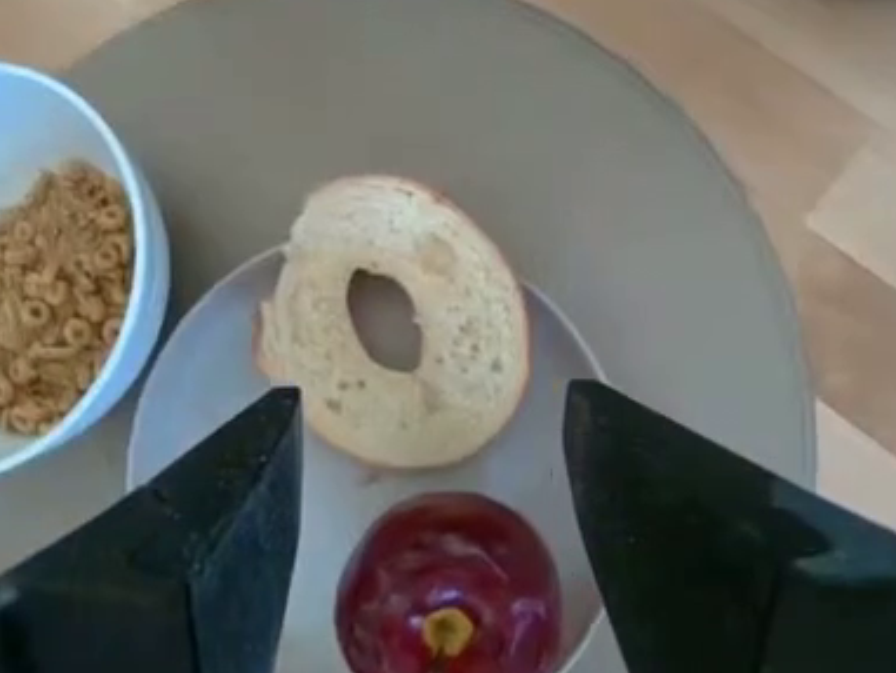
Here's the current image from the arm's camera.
width of the bagel in scene: 3.7 inches
greater camera distance (the bagel, the red apple): The bagel
distance from camera to the white plate: 11.9 inches
